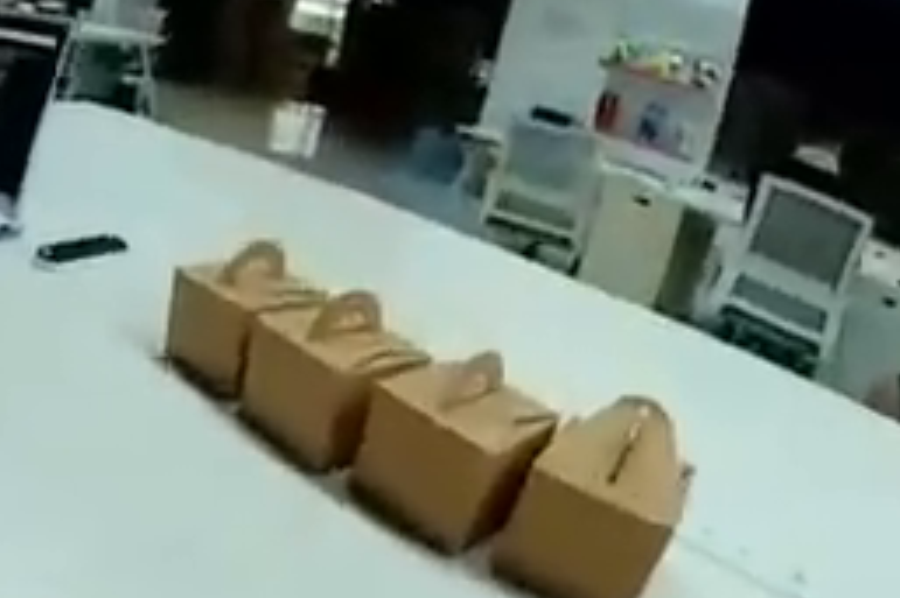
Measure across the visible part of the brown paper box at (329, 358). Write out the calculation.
Actual span ≈ 12.8 cm
Opposite edges: (265, 433), (377, 304)
Span in the image = √((377 − 265)² + (433 − 304)²) = 171 px
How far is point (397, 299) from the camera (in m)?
0.909
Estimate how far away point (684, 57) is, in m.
3.692
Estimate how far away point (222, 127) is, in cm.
548.0
